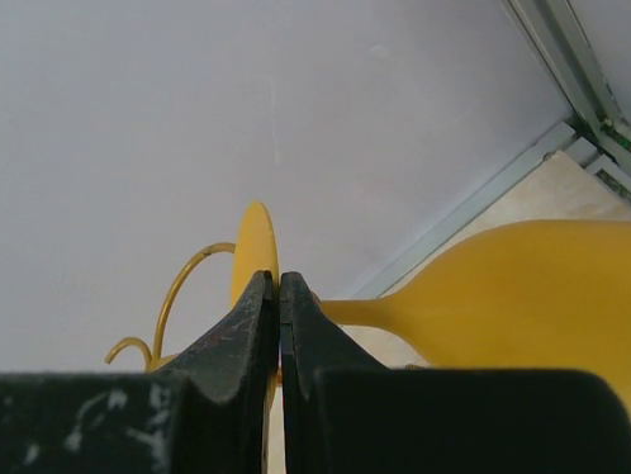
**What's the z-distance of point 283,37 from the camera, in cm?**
Roughly 35.8 centimeters

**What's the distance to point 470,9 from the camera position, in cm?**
Roughly 39.5 centimeters

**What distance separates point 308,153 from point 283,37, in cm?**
Roughly 11.3 centimeters

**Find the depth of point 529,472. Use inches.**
Roughly 1.2 inches

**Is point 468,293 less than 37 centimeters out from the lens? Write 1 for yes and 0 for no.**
1

